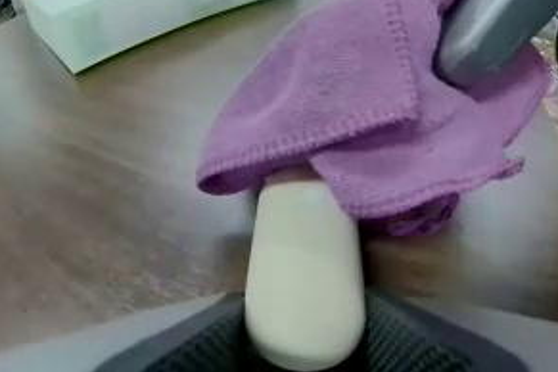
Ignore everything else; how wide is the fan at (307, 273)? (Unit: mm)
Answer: The real width of the fan at (307, 273) is roughly 40 mm.
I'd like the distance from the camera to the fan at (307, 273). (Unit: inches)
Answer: The estimated depth of the fan at (307, 273) from the camera is 3.5 in.
